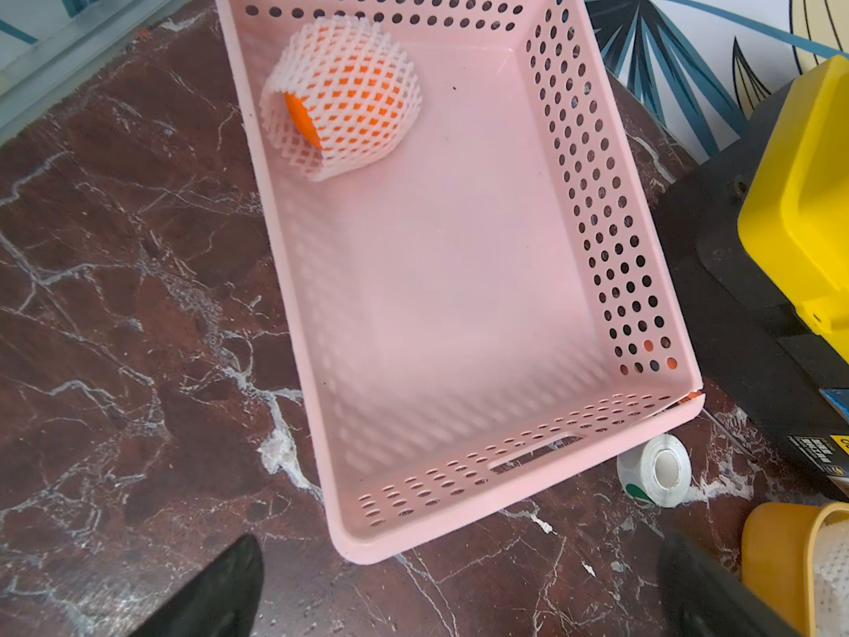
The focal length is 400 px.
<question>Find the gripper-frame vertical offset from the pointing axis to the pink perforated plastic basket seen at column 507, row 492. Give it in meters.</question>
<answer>0.086 meters down</answer>
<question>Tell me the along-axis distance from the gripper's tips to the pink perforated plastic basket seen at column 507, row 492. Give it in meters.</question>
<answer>0.092 meters</answer>
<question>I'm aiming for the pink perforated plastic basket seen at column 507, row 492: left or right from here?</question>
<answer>right</answer>
